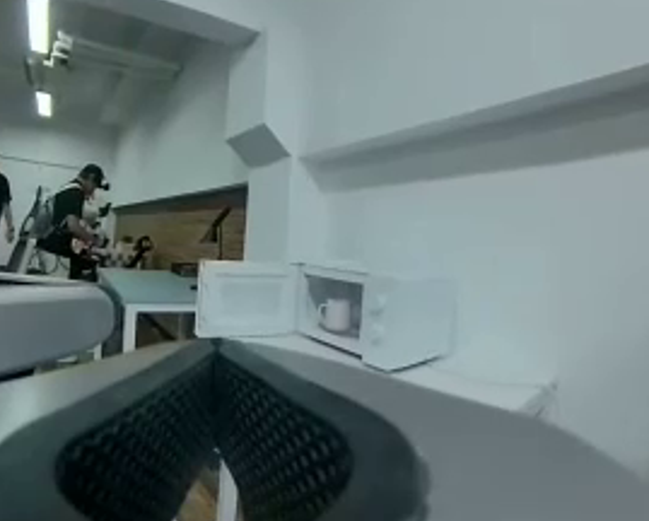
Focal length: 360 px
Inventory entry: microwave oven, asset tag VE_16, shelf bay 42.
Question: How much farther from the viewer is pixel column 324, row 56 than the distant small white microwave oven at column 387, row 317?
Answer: 0.47 meters

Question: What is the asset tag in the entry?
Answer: The asset tag is VE_16.

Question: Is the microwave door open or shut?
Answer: The microwave door is open.

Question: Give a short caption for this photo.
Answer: Gripper facing a microwave with a mug inside

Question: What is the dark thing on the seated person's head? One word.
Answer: Cap

